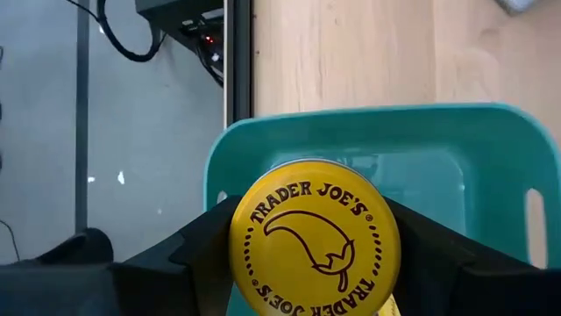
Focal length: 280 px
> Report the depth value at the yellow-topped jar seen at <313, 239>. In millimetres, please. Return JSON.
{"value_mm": 73}
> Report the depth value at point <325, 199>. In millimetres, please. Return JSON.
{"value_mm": 73}
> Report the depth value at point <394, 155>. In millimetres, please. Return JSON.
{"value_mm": 230}
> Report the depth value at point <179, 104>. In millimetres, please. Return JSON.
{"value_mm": 1230}
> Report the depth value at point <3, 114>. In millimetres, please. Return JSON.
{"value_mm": 1482}
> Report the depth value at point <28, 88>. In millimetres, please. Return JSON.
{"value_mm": 1444}
